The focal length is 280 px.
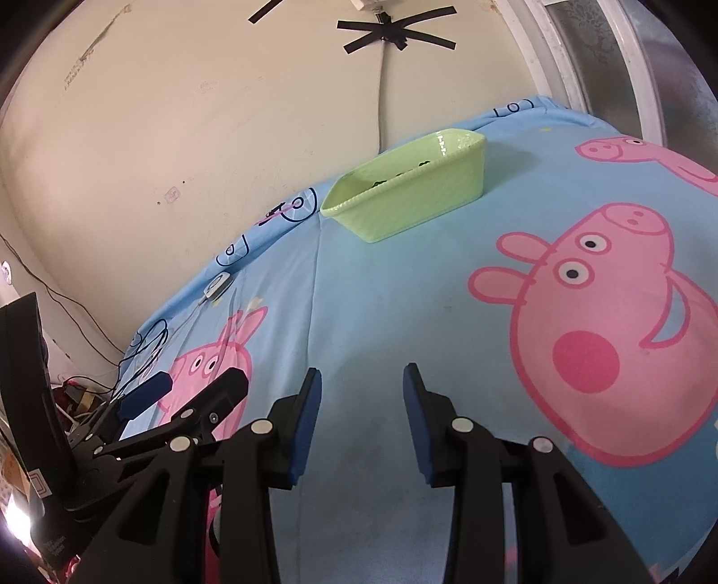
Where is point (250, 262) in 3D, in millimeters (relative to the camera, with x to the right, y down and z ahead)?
(-200, -80, 466)

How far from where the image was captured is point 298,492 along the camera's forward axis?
118mm

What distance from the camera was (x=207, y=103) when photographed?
327 millimetres

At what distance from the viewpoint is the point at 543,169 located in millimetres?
205

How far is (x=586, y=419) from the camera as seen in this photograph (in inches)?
2.95

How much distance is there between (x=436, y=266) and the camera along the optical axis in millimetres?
190

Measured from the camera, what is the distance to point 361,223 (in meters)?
0.246

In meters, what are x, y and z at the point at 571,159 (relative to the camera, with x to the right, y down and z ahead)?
(0.218, -0.152, 0.191)

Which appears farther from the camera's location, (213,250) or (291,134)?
(213,250)

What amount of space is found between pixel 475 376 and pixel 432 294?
0.068 meters

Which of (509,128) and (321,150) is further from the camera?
(321,150)

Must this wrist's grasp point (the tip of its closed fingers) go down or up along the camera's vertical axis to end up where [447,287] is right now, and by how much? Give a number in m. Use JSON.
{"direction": "up", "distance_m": 0.049}

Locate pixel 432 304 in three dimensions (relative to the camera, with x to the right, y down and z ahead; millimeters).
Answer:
(44, -2, 166)

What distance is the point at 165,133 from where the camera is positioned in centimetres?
33.9

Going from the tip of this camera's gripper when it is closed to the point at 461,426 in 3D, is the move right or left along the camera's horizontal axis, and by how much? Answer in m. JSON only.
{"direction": "right", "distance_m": 0.030}

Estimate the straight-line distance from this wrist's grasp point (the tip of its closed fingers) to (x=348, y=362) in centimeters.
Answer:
3.9

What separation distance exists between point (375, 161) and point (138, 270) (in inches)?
22.49

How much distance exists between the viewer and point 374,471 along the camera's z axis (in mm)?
110

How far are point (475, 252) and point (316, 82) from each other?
402 millimetres

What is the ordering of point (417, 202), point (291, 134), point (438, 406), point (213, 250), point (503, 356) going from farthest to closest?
point (213, 250) → point (291, 134) → point (417, 202) → point (503, 356) → point (438, 406)

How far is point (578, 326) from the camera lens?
101mm

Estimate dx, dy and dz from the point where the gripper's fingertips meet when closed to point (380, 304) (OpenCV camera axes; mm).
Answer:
(12, -38, 62)

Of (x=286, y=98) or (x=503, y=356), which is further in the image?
(x=286, y=98)

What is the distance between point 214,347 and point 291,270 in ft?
0.432

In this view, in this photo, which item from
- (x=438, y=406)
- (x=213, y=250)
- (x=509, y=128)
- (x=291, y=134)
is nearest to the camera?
(x=438, y=406)

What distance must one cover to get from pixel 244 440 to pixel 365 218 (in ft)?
0.692

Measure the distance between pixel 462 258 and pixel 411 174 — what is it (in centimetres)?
8.3
